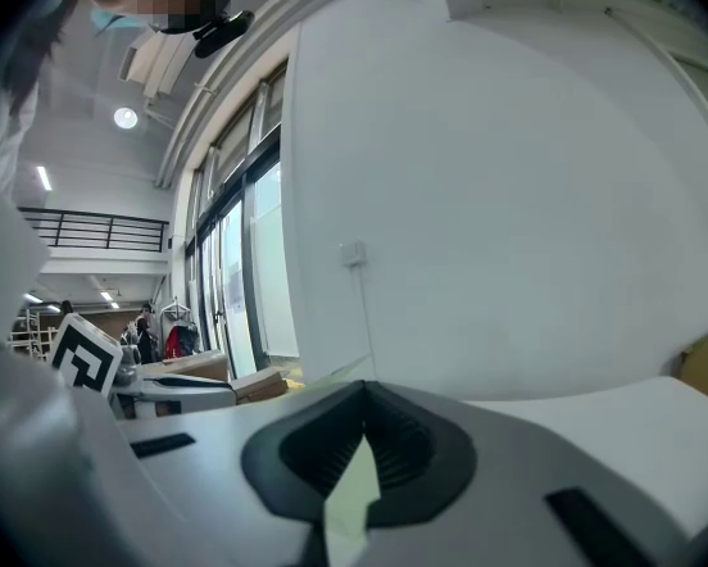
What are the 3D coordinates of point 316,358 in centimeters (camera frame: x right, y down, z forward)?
(-16.9, 32.9, 80.9)

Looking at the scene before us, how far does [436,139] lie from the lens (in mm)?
532

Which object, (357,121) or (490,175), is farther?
(357,121)

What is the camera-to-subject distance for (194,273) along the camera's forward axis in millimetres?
3004

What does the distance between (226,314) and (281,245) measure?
1.310 metres

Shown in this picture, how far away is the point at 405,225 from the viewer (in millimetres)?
600

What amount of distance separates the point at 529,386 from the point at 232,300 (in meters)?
2.463

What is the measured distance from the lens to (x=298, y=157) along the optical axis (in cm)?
91.9

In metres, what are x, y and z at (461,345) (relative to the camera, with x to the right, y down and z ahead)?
(0.312, 0.184, 0.498)

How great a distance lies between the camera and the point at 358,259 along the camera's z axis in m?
0.680

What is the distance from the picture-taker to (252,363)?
5.856 ft

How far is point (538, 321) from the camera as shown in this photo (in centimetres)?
38.1

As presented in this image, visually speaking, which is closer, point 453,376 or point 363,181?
point 453,376

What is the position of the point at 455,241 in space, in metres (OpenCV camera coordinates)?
(0.299, -0.124, 0.513)

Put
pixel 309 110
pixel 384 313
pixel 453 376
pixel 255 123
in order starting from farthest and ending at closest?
pixel 255 123 > pixel 309 110 > pixel 384 313 > pixel 453 376

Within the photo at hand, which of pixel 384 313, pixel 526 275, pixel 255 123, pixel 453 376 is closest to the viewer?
pixel 526 275

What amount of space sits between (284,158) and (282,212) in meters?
0.357

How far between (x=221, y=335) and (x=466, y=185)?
9.193ft

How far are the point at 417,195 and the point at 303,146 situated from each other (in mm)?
739

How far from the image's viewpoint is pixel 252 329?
1619mm

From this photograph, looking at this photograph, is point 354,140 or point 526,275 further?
point 354,140

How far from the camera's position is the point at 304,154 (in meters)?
0.893

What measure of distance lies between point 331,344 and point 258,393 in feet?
1.315
